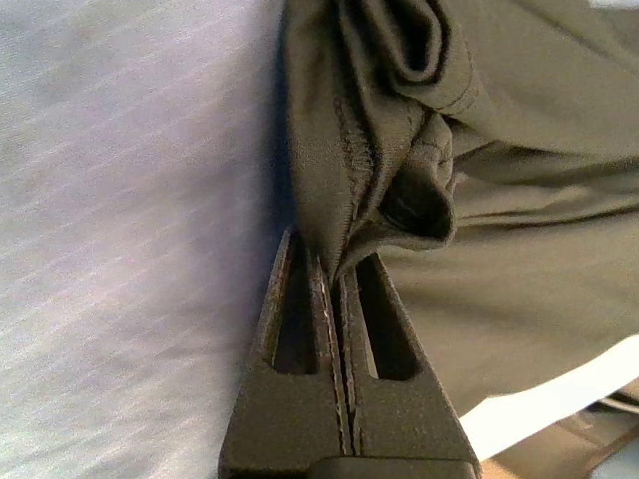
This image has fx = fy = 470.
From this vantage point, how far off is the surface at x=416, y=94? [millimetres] 139 mm
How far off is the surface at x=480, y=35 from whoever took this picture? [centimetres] 16.2 cm
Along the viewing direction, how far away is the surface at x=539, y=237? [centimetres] 21.5 cm
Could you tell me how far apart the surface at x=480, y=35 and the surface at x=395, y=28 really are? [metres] 0.043 m
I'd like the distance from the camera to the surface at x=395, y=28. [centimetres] 13.5 cm
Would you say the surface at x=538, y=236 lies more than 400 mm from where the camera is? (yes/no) no
